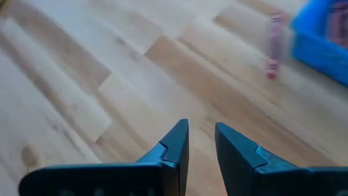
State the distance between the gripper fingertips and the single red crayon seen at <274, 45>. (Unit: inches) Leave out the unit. 6.5
